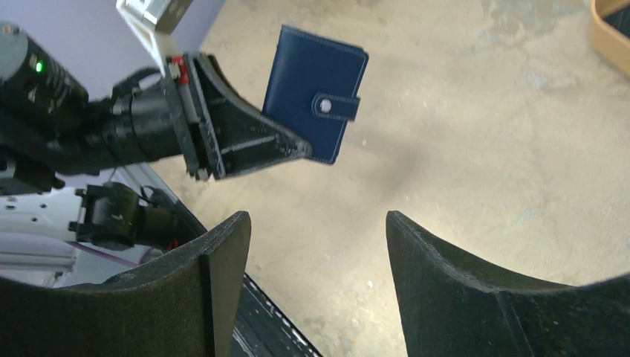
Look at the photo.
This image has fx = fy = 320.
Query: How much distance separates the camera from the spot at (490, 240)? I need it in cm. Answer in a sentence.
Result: In this image, the depth of the spot at (490, 240) is roughly 29.3cm.
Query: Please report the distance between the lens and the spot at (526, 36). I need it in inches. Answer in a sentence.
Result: Relative to the camera, the spot at (526, 36) sits at a depth of 12.7in.
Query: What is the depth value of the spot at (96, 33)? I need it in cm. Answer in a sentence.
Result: The spot at (96, 33) sits 59.7cm from the camera.
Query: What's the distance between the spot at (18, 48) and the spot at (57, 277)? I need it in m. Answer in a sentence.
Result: The Euclidean distance from the spot at (18, 48) to the spot at (57, 277) measures 0.776m.
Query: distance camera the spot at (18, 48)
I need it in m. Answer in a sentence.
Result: The spot at (18, 48) sits 0.181m from the camera.
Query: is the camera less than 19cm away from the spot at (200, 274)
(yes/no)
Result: yes
